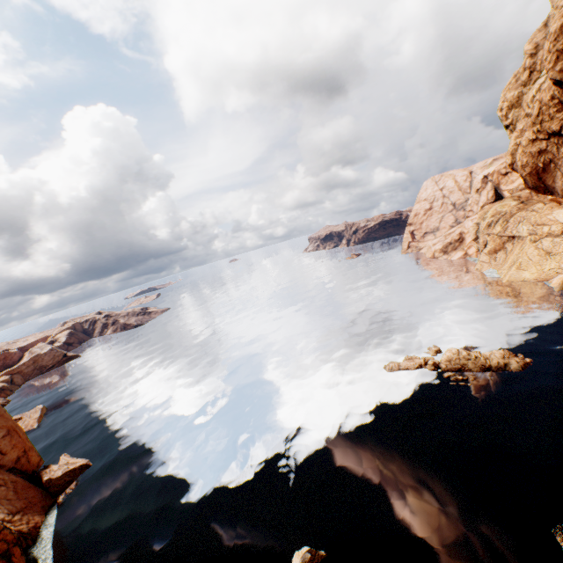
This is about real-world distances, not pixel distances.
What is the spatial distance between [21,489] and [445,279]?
295ft

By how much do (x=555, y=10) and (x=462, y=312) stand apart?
46.0m

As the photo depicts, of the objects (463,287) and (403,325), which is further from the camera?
(463,287)

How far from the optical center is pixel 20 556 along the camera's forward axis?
27.5 metres

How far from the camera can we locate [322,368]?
49281mm

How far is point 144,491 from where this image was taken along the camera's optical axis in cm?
3375

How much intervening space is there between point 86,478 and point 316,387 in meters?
34.5

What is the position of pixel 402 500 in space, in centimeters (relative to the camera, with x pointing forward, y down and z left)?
(2433, 1897, -1045)

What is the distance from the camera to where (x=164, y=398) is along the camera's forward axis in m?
55.5

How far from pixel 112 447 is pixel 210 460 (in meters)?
20.2

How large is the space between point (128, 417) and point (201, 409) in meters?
15.9

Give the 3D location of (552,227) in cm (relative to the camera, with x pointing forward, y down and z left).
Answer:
(6094, -1171, -5856)

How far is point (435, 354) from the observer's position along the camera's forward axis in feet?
142

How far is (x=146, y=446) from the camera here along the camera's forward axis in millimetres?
42094

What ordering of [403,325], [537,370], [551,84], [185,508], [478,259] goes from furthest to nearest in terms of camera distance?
[478,259] > [403,325] > [537,370] > [185,508] > [551,84]

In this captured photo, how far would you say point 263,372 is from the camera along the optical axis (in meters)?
53.9

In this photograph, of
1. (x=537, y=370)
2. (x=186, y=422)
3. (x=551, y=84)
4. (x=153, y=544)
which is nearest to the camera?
(x=551, y=84)

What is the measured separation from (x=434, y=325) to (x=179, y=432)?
47.7 metres

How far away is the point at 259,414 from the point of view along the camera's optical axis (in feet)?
137

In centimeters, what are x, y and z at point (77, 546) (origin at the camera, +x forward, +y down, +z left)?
(2912, 2744, 2107)

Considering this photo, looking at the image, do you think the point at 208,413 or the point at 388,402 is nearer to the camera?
the point at 388,402

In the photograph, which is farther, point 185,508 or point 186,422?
point 186,422

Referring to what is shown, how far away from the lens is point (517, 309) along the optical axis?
163 ft
